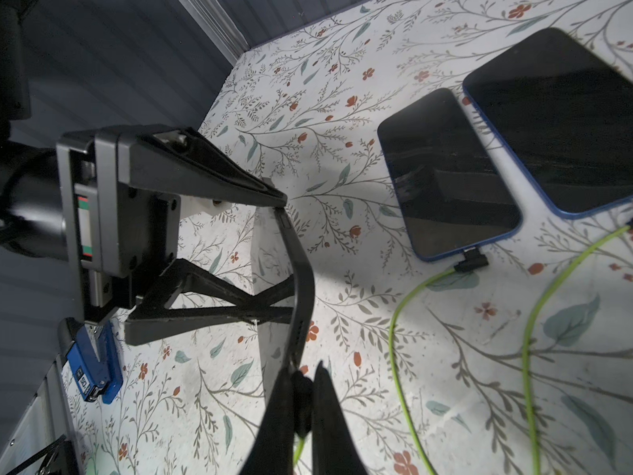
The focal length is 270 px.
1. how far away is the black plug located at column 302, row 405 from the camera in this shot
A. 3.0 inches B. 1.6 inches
A
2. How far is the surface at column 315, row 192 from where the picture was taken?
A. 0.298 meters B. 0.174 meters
A
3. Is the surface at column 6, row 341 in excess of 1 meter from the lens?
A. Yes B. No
B
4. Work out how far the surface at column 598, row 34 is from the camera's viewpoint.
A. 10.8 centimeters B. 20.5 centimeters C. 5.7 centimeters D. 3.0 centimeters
B
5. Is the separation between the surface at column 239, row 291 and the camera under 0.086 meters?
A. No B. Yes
A
